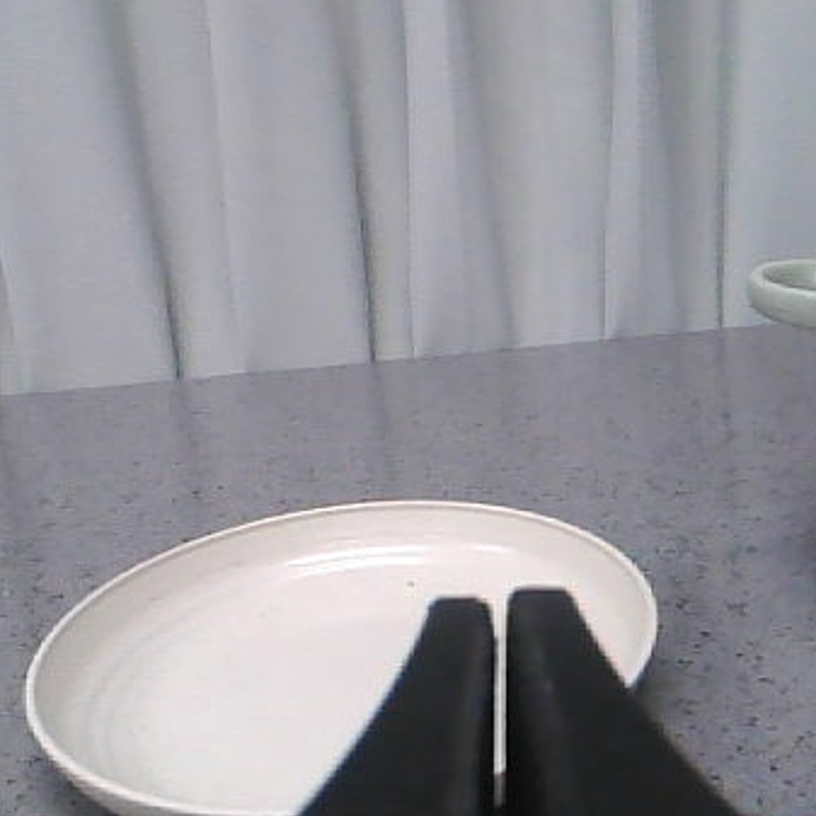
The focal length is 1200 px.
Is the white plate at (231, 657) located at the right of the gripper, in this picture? no
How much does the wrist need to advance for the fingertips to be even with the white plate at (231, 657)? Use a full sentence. The axial distance from the jaws to the white plate at (231, 657) is 24.8 cm.
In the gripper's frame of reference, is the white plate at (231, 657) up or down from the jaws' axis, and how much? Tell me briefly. Move 17.1 cm down.
